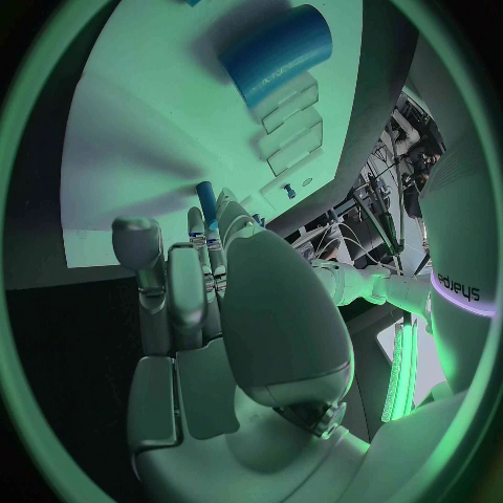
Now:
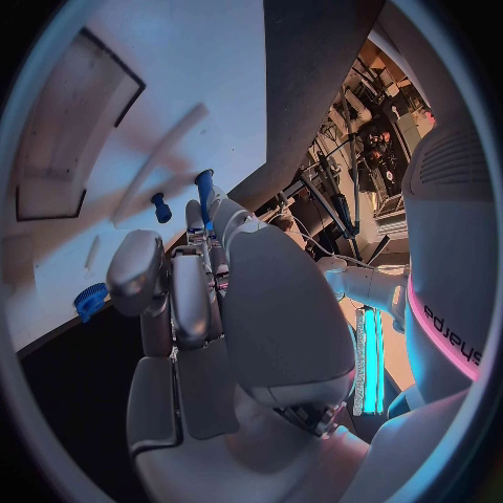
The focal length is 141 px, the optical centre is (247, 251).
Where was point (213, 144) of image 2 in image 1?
[315, 164]
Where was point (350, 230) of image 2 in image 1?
[395, 247]
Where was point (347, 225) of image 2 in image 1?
[393, 242]
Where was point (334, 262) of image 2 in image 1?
[379, 270]
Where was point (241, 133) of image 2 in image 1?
[327, 161]
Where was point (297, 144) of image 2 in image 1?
[353, 167]
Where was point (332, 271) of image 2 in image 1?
[377, 277]
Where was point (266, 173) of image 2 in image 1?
[331, 187]
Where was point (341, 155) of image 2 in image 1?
[391, 177]
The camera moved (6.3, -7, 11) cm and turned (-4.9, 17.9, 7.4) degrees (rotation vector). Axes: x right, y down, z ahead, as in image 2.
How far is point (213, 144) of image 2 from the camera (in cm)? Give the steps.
Match in image 1: (315, 164)
Lens distortion: too large to triangulate
Estimated depth ~ 11.0 cm
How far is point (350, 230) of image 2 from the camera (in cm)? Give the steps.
Match in image 1: (395, 247)
Lens distortion: too large to triangulate
Estimated depth ~ 56.5 cm
